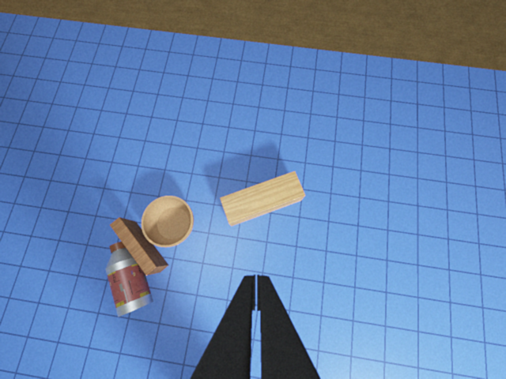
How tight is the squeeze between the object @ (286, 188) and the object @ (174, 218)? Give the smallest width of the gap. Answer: Roughly 5.9 cm.
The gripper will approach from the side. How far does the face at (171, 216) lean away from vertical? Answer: Roughly 90 deg.
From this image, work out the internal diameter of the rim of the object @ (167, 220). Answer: Roughly 9.0 cm.
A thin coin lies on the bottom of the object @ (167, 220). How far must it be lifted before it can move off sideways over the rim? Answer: Roughly 3.6 cm.
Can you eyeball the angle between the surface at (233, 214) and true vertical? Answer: Roughly 90 deg.
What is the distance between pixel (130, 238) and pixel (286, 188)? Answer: Roughly 29.3 cm.
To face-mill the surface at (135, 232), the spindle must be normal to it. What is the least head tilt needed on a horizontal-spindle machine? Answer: Roughly 1 deg.
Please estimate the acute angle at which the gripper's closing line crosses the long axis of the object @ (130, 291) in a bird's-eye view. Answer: Roughly 67 deg.
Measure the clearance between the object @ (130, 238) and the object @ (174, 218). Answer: Roughly 0.8 cm.
